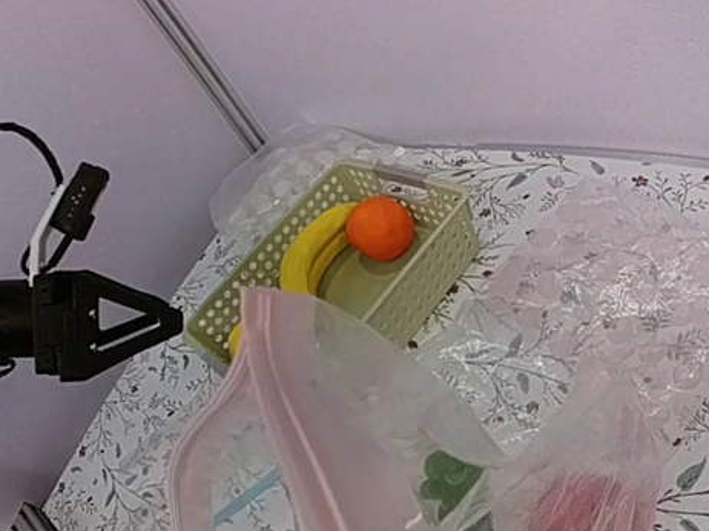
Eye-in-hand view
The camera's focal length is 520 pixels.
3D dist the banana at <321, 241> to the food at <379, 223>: 3 in
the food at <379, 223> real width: 3 in
